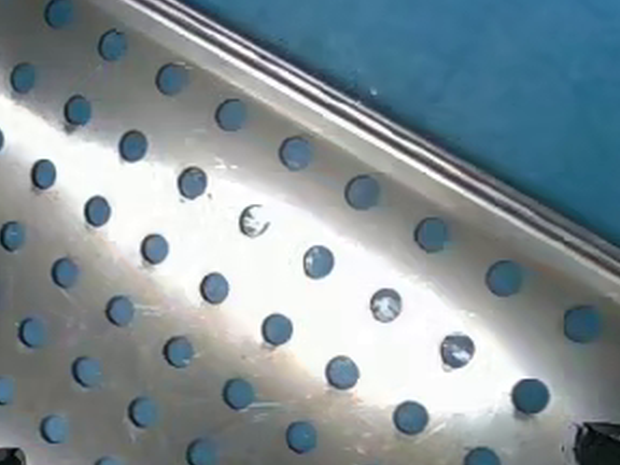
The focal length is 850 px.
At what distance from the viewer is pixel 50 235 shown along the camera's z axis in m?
0.194

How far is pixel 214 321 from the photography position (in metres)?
0.184

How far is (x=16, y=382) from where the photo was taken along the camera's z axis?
194 millimetres

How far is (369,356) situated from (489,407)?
2.6cm

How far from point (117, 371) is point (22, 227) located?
42mm

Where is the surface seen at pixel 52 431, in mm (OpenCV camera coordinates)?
(-61, 47, 192)

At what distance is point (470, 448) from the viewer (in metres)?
0.172

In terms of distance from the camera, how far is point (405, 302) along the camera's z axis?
0.177 metres

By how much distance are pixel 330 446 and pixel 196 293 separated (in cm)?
4.4

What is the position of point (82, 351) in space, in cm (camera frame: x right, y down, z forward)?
(-5.2, 2.8, 19.1)

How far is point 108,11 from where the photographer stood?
0.639 feet

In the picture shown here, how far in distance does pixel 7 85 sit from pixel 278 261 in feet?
0.256

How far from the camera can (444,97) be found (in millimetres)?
183

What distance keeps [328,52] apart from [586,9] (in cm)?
5.2

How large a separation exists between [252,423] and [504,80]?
0.088 meters

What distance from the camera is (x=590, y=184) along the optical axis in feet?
0.579

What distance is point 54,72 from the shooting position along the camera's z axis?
0.196 metres

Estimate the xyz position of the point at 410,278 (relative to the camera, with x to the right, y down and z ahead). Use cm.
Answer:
(2.0, 1.0, 17.7)
